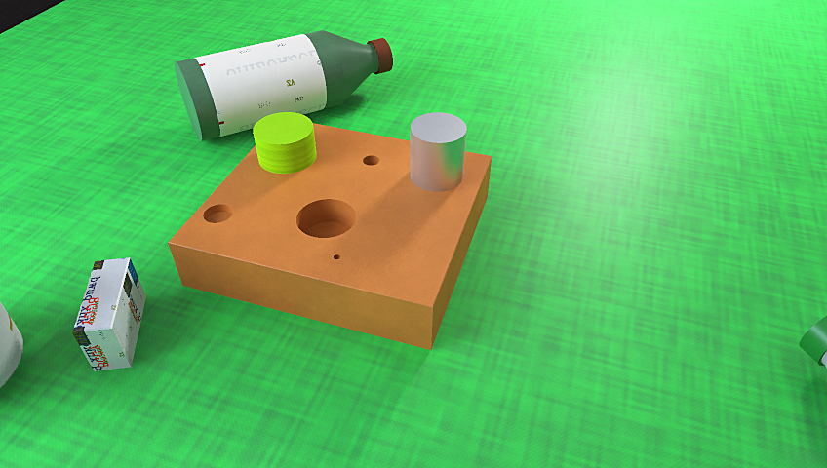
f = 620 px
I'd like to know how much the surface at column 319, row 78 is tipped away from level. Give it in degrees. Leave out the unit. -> 72
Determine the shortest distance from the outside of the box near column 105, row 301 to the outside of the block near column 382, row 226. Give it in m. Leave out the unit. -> 0.022
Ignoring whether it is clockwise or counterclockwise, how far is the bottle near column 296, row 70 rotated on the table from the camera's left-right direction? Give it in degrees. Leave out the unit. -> 29
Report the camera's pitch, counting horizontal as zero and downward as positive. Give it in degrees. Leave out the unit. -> 42
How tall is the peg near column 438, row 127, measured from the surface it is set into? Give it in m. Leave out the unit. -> 0.038
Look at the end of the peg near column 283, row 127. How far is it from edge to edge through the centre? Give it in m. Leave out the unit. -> 0.041
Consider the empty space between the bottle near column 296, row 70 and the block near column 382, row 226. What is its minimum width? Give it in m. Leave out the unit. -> 0.032
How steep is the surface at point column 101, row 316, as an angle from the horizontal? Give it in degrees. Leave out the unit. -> 0
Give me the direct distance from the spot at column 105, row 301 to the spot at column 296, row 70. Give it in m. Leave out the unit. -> 0.248
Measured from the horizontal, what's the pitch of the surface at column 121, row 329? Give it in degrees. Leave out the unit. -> 90
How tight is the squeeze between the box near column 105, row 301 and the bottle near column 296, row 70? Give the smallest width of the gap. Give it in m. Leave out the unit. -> 0.154
